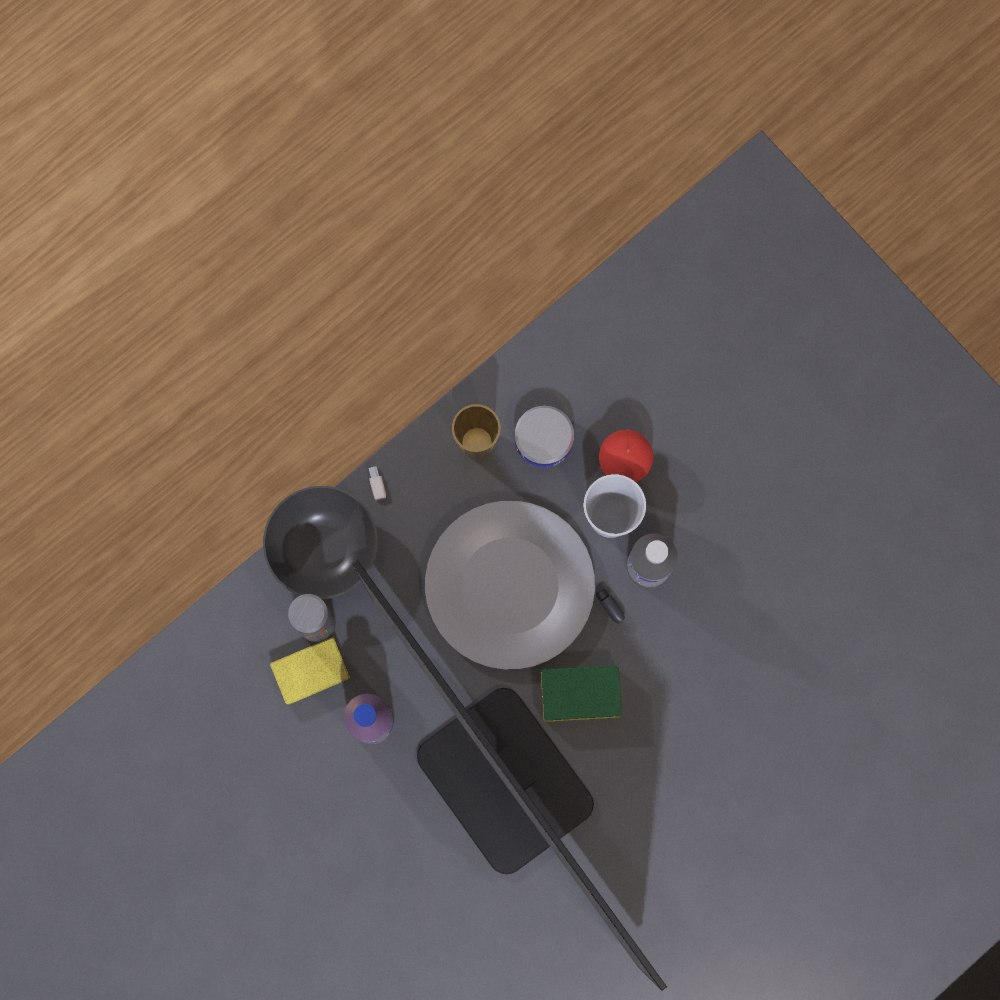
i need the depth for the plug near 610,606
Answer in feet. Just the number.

8.6

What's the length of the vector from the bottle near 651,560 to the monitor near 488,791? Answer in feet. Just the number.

1.3

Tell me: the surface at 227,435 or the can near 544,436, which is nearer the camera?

can near 544,436

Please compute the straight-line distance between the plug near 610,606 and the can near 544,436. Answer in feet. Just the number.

0.9

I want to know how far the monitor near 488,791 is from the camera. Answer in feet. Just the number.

8.5

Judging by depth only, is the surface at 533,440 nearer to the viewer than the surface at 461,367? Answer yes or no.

yes

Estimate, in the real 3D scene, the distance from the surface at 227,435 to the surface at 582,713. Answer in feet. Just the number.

4.2

